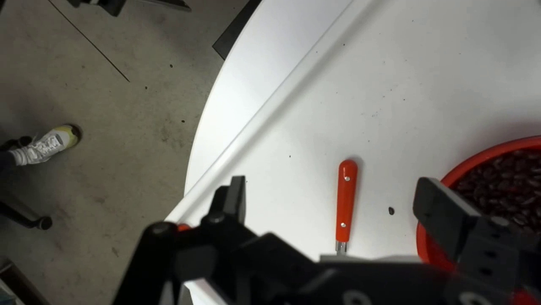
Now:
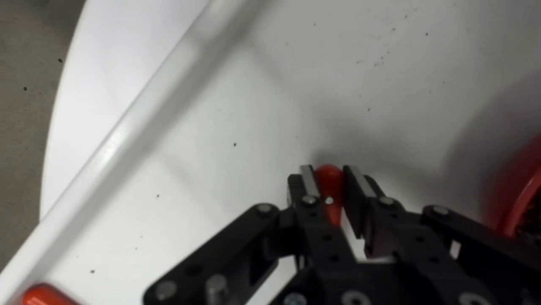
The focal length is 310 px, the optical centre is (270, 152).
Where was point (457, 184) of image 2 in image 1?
hidden
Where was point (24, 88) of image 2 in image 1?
[145, 87]
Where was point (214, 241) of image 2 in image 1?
on the gripper
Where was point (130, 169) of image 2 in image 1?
[233, 166]
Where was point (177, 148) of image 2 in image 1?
[258, 156]
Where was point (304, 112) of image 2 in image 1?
[330, 140]
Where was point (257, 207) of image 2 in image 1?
on the gripper
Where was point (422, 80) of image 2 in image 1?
[401, 125]
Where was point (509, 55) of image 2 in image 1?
[458, 113]
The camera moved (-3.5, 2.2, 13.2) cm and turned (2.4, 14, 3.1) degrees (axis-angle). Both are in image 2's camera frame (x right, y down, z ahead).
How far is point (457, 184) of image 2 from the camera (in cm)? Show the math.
Same point in image 1: hidden, so can't triangulate
Estimated depth ≈ 18.1 cm
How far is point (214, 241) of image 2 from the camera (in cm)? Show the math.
Same point in image 1: it moves with the camera, so can't triangulate
Estimated depth ≈ 10.0 cm
